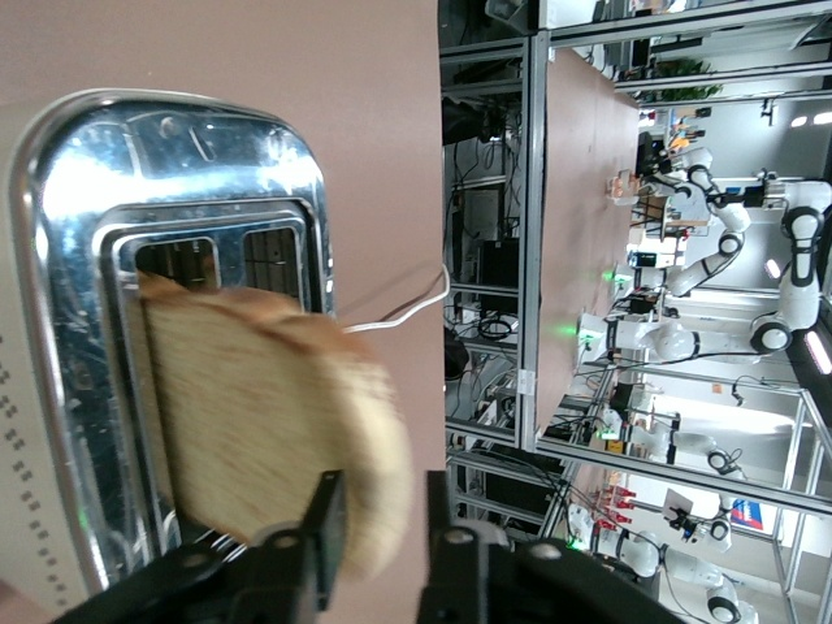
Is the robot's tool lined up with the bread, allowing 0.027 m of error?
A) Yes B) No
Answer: B
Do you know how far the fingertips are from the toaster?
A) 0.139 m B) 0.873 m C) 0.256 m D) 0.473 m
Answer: A
